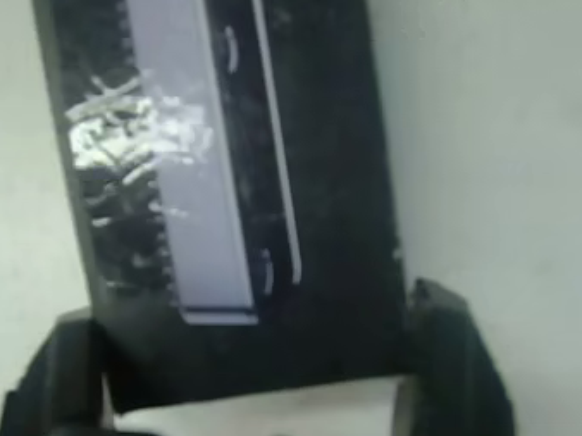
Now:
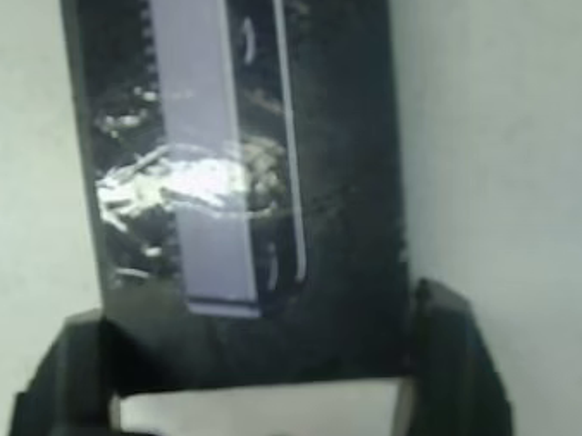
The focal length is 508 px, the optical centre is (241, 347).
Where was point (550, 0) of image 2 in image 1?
out of view
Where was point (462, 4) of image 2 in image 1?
out of view
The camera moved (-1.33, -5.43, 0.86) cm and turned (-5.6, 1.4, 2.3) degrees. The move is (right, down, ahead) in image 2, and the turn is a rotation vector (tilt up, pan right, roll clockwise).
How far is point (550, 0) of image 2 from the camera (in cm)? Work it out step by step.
Match in image 1: out of view, so can't triangulate
Depth ≈ 12.0 cm
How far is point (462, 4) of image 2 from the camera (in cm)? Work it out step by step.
Match in image 1: out of view, so can't triangulate
Depth ≈ 12.2 cm
